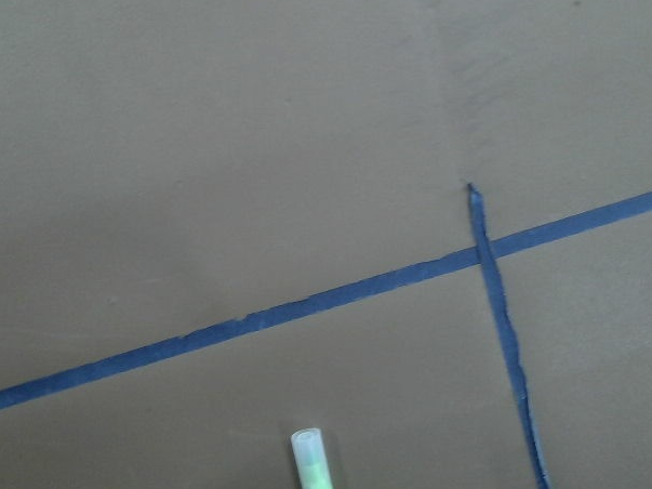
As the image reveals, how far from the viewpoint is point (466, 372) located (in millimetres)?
277

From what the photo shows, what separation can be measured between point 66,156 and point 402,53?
17.9cm

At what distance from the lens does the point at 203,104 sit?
256mm

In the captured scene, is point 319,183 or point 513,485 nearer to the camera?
point 319,183

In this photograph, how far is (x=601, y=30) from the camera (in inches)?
10.32

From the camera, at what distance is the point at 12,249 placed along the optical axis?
0.851ft

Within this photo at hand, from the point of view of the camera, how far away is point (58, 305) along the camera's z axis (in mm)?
263

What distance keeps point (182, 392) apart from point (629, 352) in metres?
0.248

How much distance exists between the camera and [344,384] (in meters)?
0.274

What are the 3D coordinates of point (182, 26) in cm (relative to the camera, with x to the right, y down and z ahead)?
(-7.2, -10.9, 25.2)

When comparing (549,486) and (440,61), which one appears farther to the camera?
(549,486)

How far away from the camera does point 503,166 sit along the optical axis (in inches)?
10.49

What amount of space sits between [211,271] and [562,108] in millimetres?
204

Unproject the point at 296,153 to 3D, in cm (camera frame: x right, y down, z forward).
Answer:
(-1.5, -4.7, 26.1)

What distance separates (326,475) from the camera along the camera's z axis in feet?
0.907

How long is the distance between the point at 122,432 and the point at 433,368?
0.563 feet

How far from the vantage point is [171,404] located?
0.888 ft

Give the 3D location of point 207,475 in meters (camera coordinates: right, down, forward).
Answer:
(-0.065, 0.127, 0.275)

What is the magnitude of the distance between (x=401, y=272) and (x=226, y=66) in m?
0.140

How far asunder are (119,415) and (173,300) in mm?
70
